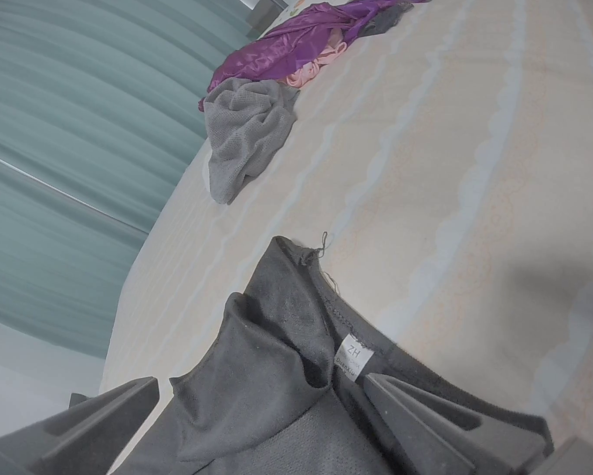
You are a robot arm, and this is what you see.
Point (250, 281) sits nineteen centimetres from the camera.
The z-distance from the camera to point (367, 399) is nine centimetres.
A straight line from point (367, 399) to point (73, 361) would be two hundred seventy-seven centimetres long.
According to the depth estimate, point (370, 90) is twenty-three centimetres from the camera.
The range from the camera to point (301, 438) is nine centimetres.
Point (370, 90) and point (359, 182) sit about thirteen centimetres from each other.
